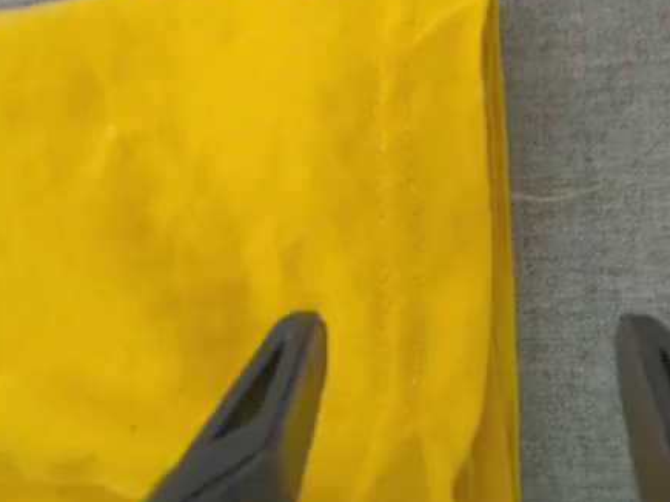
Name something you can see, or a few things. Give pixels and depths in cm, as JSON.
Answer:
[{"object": "garment", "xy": [28, 271], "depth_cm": 14.5}]

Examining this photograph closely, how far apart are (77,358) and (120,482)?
0.023 meters

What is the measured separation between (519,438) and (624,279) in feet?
0.105

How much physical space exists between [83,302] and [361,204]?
0.053 metres

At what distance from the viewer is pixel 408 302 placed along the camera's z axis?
12.1 cm

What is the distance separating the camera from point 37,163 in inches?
5.72

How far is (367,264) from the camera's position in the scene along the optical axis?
124mm

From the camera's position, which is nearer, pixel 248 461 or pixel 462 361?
pixel 248 461

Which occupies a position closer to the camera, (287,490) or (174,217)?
(287,490)

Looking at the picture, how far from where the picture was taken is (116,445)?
13.7 cm

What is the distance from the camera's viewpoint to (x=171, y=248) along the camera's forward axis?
136 millimetres

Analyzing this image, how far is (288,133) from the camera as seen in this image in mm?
128

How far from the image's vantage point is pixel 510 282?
12.3cm

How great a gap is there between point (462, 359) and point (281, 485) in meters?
0.043

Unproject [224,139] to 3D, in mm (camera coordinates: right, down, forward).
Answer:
(-18, -19, 132)

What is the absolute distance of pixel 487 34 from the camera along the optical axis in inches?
4.78

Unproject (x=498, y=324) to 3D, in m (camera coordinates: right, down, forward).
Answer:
(0.026, 0.012, 0.122)

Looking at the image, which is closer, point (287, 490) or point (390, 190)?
point (287, 490)
